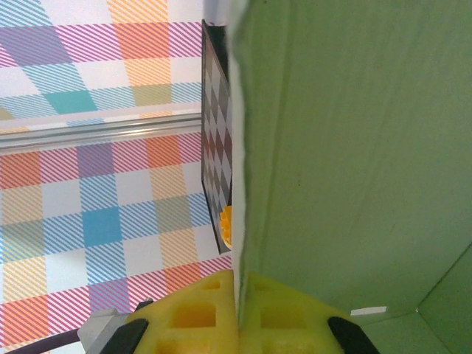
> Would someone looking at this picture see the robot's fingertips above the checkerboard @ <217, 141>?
no
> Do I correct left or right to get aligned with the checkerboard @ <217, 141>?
left
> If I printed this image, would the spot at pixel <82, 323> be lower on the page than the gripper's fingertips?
yes
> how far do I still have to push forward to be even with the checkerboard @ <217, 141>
32.0 centimeters
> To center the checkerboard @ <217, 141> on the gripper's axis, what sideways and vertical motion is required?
left: 2.5 centimeters and down: 6.2 centimeters
